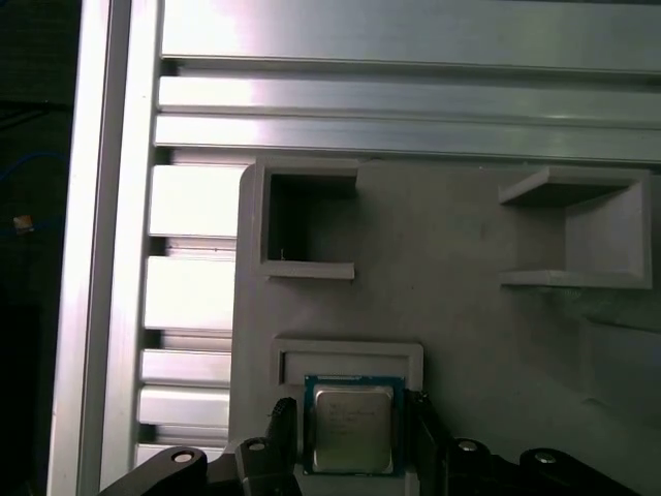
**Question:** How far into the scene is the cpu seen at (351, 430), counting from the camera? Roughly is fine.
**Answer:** 15 centimeters

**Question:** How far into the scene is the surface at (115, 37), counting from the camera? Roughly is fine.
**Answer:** 18 centimeters

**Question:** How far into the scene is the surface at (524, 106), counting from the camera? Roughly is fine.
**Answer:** 18 centimeters

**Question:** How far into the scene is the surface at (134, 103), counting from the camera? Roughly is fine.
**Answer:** 18 centimeters

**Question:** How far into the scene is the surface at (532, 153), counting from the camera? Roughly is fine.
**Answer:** 18 centimeters

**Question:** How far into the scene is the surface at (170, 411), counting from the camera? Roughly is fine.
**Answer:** 17 centimeters

